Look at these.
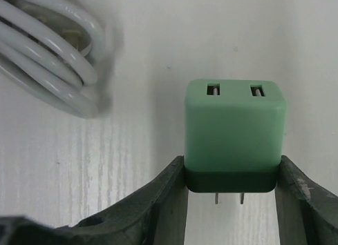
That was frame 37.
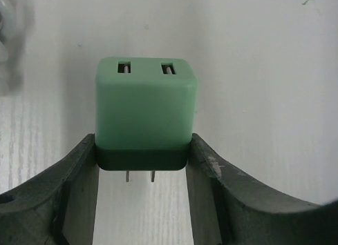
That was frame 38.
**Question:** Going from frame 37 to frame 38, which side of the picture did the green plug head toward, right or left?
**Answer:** left

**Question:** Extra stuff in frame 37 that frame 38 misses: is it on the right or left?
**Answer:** left

